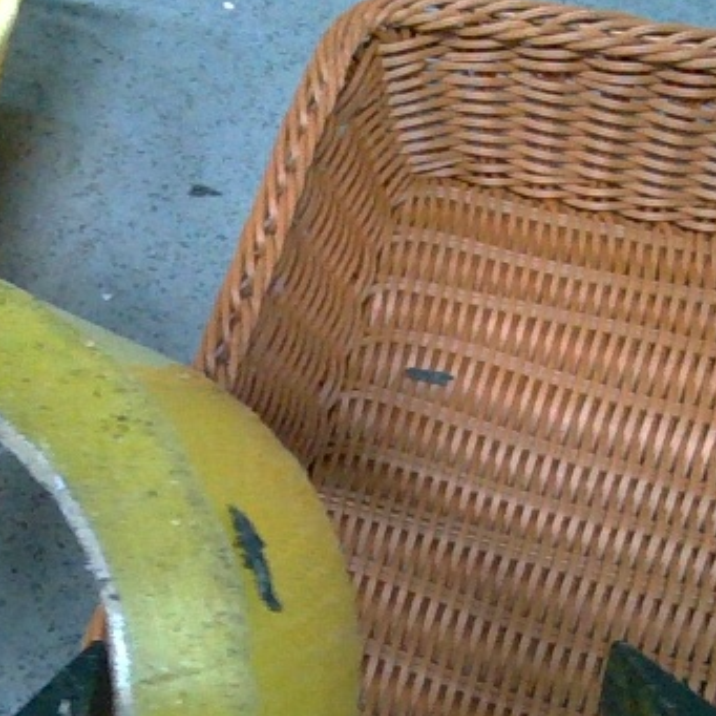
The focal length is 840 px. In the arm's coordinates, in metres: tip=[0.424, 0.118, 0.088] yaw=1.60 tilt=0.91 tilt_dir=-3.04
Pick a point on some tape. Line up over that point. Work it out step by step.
Tape: at (59, 452)
Going straight down, the gripper lands at: (340, 670)
Offset right in the picture ≈ -0.032 m
Offset up in the picture ≈ 0.022 m
Picture right, in the arm's axes = (cos(yaw), sin(yaw)) = (cos(1.60), sin(1.60)) = (-0.029, 1.000)
Picture up, in the arm's axes = (-sin(yaw), cos(yaw)) = (-1.000, -0.029)
Move = offset right * picture right + offset up * picture up = -0.032 * (-0.029, 1.000) + 0.022 * (-1.000, -0.029) = (-0.021, -0.033) m
Goal = tip + move = (0.424, 0.118) + (-0.021, -0.033) = (0.403, 0.085) m
Length of the move = sqrt((-0.021)^2 + (-0.033)^2) = 0.039 m
Already lined up (within 0.02 m)? 0.039 >= 0.02, so no
